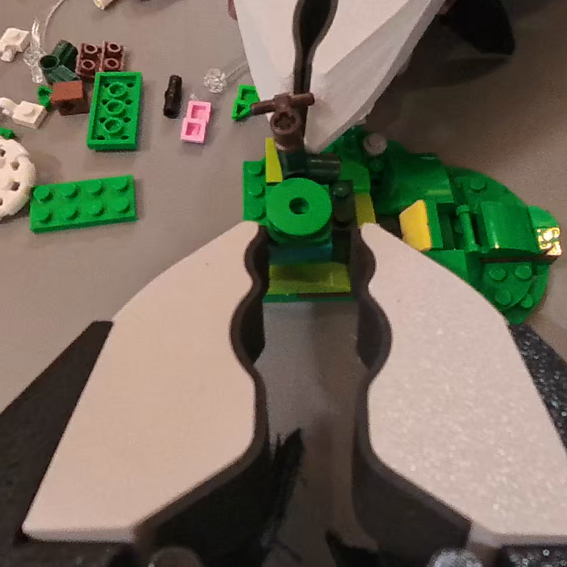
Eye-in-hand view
nearest pick (the green lego build near [468, 217], the spot at pixel [395, 530]): The spot at pixel [395, 530].
farther from camera (the spot at pixel [146, 449] vs the spot at pixel [329, 395]): The spot at pixel [329, 395].
the spot at pixel [295, 236] distance from viewpoint: 12.9 cm.
